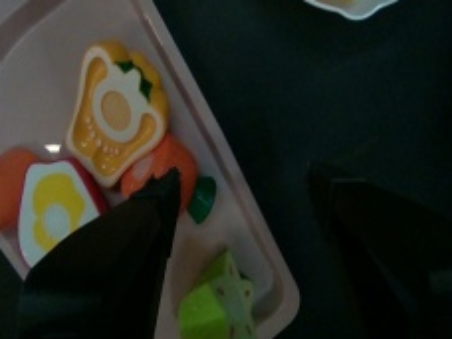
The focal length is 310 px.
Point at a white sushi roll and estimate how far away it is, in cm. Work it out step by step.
Pixel: (54, 211)
Opposite edges: (18, 226), (84, 175)
Size in the image = √((84 - 18)² + (226 - 175)²) = 83 px
True size ≈ 4.5 cm
Distance = focal length · true size / size in the image = 310 · 4.5 / 83 = 16.8 cm
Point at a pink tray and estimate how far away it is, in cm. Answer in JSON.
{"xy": [185, 98], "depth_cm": 17.7}
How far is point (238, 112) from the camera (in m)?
0.18
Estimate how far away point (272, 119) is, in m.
0.18
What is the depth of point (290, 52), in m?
0.18
